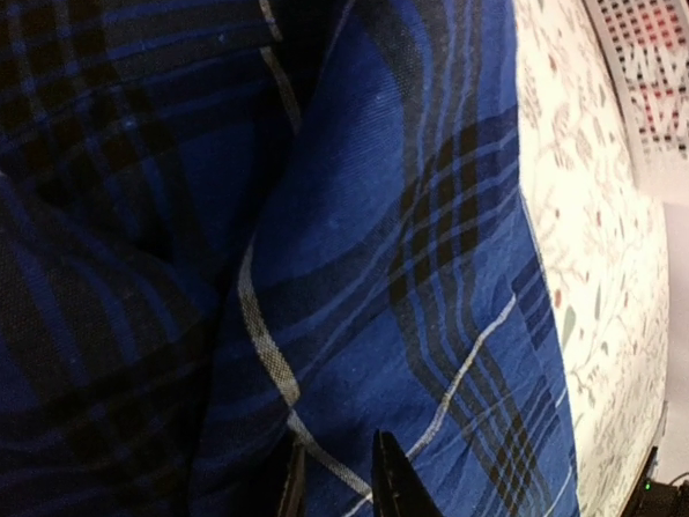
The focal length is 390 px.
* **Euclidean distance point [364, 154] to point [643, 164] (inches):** 15.3
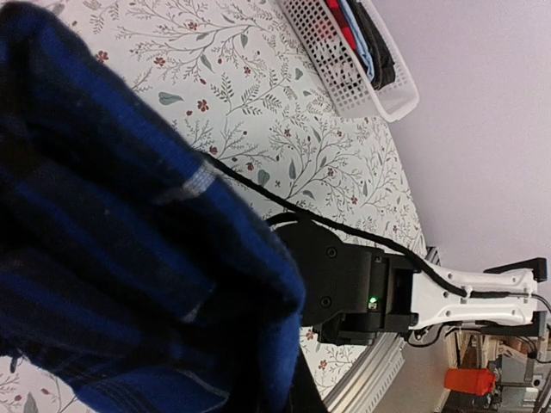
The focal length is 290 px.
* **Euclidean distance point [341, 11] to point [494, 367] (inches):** 62.3
